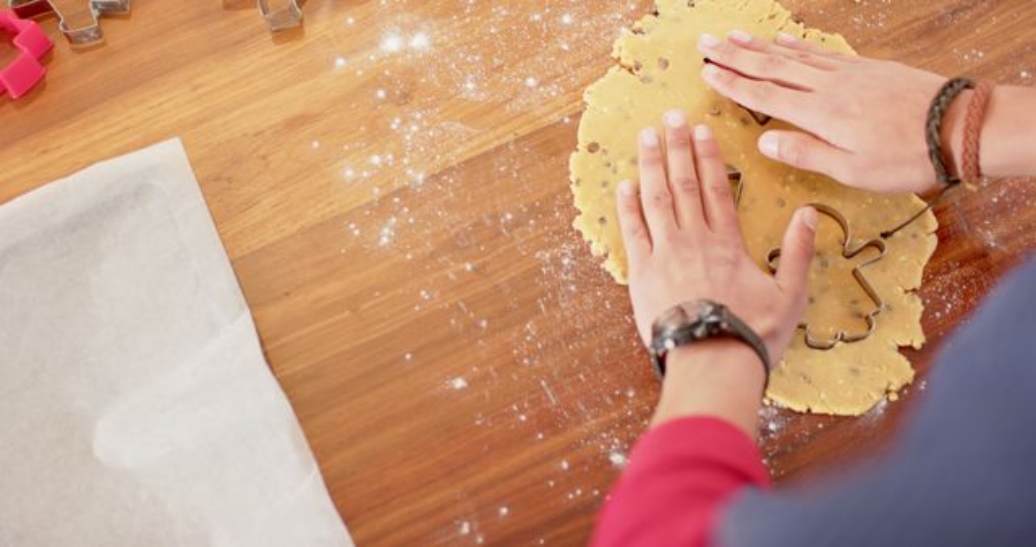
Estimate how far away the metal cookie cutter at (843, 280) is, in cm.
90.0
